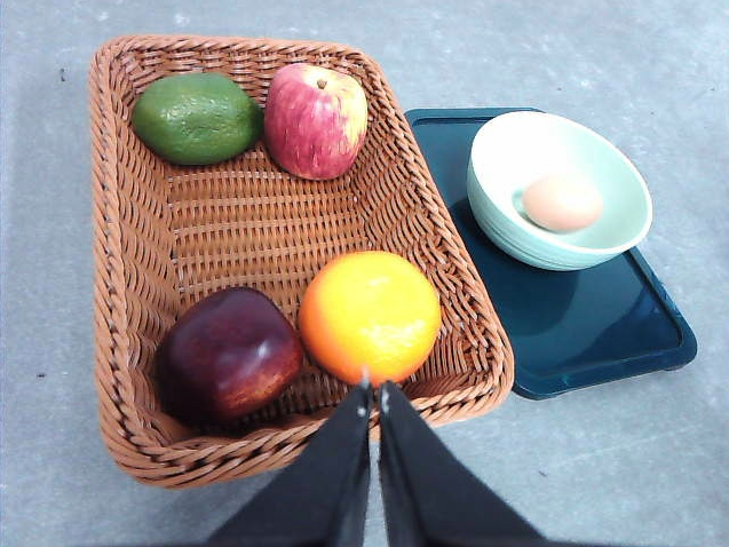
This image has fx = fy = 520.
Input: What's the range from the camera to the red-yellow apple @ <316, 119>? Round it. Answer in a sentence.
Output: The range from the camera to the red-yellow apple @ <316, 119> is 0.33m.
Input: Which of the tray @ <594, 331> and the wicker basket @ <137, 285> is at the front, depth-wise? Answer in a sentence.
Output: Of the two, the tray @ <594, 331> and the wicker basket @ <137, 285>, the one nearest the camera is the wicker basket.
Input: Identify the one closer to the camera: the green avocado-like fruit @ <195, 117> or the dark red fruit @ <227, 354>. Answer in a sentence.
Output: Of the green avocado-like fruit @ <195, 117> and the dark red fruit @ <227, 354>, the shallower in depth is the dark red fruit.
